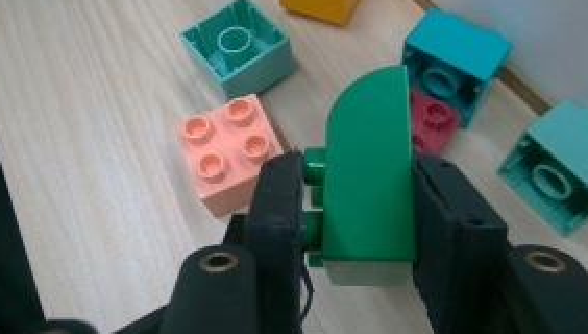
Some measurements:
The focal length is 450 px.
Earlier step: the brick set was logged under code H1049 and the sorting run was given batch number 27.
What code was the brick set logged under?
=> The brick set was logged under code H1049.
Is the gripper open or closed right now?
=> Closed on a green block
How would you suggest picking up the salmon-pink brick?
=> Grip it firmly by two opposite flat sides, keeping clear of the round studs on top.
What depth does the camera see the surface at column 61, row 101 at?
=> Approximately 19.8 cm.
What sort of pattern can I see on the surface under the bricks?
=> It has a pale wood-grain pattern with fine streaks.
